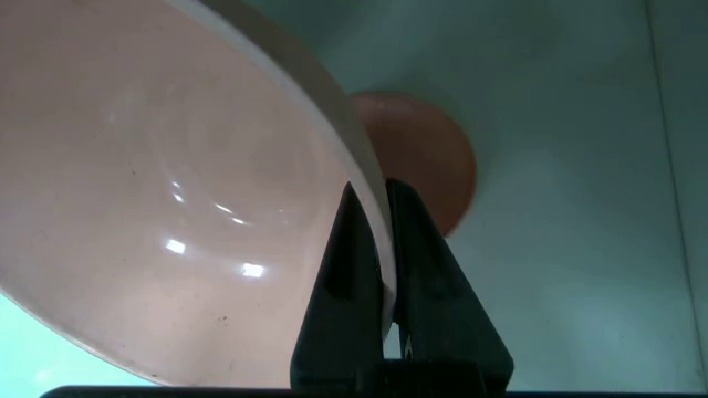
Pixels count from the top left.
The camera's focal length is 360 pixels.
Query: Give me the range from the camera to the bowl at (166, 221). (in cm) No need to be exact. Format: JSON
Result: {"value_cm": 17}
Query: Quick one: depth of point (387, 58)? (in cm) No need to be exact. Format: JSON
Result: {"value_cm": 39}
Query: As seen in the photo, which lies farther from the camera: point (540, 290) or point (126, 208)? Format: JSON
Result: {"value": "point (540, 290)"}
